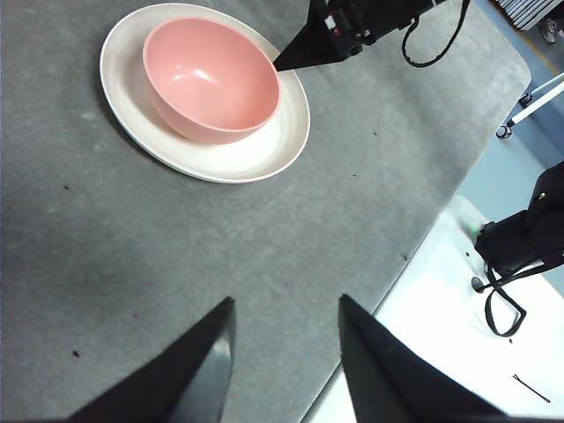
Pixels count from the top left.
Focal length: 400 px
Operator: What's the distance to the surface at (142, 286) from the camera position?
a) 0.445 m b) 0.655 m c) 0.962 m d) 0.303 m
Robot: d
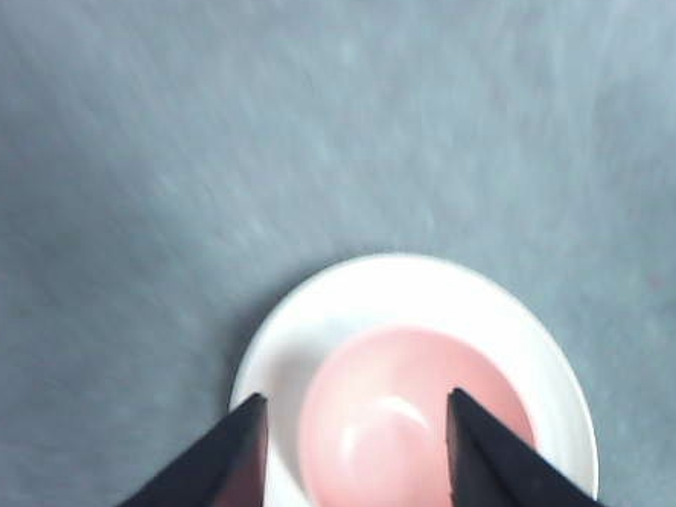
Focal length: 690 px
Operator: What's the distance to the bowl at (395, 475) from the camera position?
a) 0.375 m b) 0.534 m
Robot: a
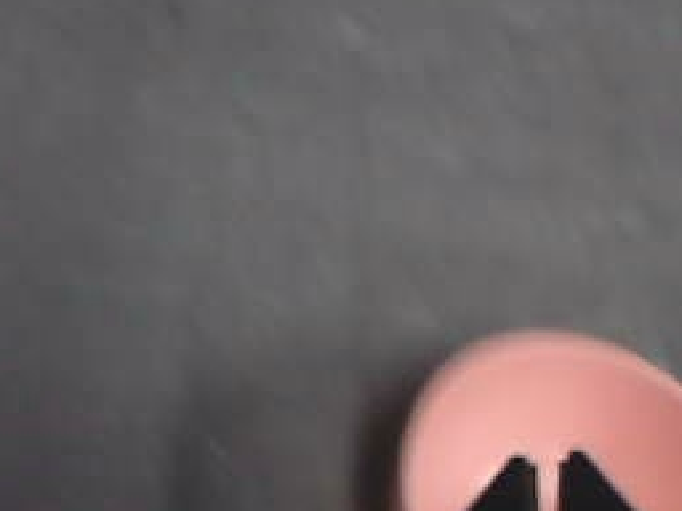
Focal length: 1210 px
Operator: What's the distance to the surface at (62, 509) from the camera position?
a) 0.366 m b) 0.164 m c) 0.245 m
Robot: a
